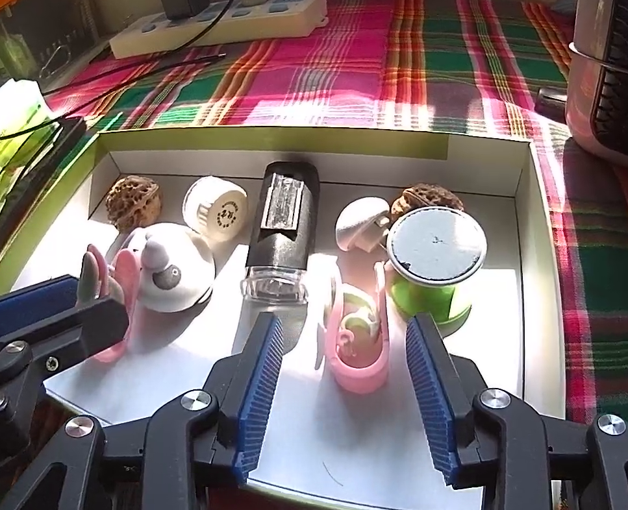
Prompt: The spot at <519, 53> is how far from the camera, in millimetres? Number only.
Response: 267

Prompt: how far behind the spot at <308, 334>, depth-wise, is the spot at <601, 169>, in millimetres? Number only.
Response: 24

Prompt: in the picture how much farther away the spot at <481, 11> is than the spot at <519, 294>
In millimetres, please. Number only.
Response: 185

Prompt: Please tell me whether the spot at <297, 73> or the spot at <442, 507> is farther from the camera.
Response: spot at <297, 73>

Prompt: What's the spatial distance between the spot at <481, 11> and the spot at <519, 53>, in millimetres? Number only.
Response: 106

